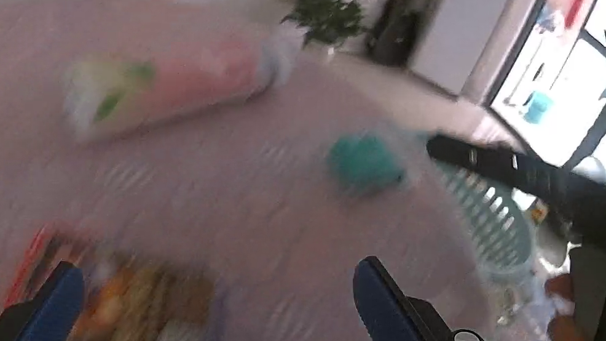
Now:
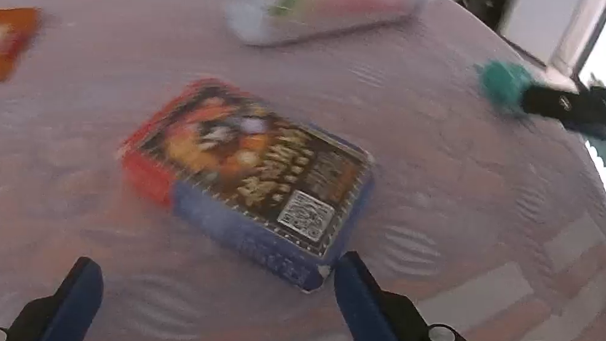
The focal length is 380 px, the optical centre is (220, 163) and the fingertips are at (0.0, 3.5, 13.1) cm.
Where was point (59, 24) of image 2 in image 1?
out of view
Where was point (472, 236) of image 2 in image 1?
[287, 331]
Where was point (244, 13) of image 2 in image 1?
[76, 111]
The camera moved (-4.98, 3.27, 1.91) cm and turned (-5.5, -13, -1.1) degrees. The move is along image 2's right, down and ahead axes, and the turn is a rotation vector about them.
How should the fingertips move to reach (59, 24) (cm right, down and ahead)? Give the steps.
Match in image 1: out of view, so can't triangulate
Depth by eye ~ 23.4 cm
Right of the camera ~ -11.2 cm
Down from the camera ~ -9.7 cm
From the fingertips = (right, down, depth) - fingertips = (-11.2, -9.7, 23.4) - (0.0, 3.5, 13.1) = (-11.2, -13.2, 10.3) cm
Between the fingers? no
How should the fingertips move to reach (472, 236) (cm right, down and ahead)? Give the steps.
Match in image 1: (287, 331)
Lens distortion: too large to triangulate
Depth by eye ~ 14.4 cm
Right of the camera ~ 11.7 cm
Down from the camera ~ 3.4 cm
From the fingertips = (right, down, depth) - fingertips = (11.7, 3.4, 14.4) - (0.0, 3.5, 13.1) = (11.7, -0.1, 1.3) cm
Between the fingers? no
